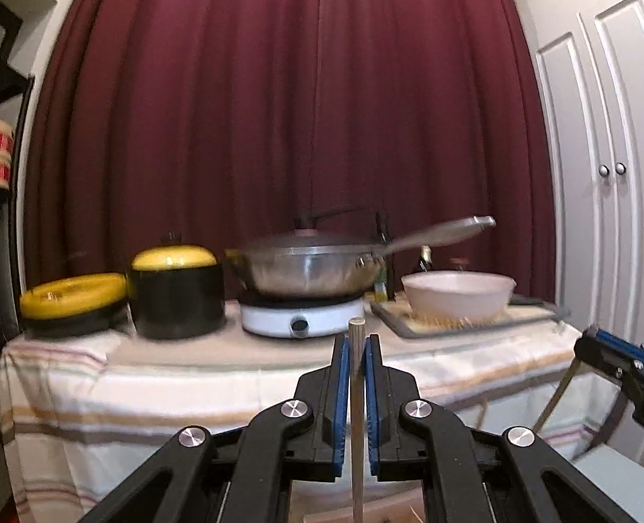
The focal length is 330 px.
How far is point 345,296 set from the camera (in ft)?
1.936

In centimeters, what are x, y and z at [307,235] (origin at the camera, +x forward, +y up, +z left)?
(62.7, 5.0, 2.9)

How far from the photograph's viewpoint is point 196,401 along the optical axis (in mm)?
437

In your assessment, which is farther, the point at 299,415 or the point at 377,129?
the point at 377,129

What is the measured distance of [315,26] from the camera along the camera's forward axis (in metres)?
0.841

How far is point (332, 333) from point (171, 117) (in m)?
0.820

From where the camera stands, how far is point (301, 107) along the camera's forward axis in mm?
907

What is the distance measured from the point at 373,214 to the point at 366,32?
1.988 ft

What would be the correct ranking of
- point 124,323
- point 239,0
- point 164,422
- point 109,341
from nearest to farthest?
point 164,422 < point 109,341 < point 124,323 < point 239,0

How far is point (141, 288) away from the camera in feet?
1.869

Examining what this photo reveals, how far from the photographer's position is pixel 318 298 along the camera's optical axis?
564mm

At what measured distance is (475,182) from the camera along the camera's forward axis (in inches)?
38.70

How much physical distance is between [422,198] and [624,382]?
3.073ft

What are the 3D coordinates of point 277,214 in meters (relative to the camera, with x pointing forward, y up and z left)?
(0.969, 0.139, 0.134)

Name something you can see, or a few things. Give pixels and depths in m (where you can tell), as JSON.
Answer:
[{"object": "yellow-lidded pot", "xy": [176, 296], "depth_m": 0.583}, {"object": "steel pan", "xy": [315, 272], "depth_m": 0.539}, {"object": "white bowl", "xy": [455, 296], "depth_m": 0.536}, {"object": "white hotplate", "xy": [304, 320], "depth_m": 0.542}, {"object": "single wooden chopstick", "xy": [356, 453]}]

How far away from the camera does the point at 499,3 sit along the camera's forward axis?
2.553 ft

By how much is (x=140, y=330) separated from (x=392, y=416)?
649 millimetres
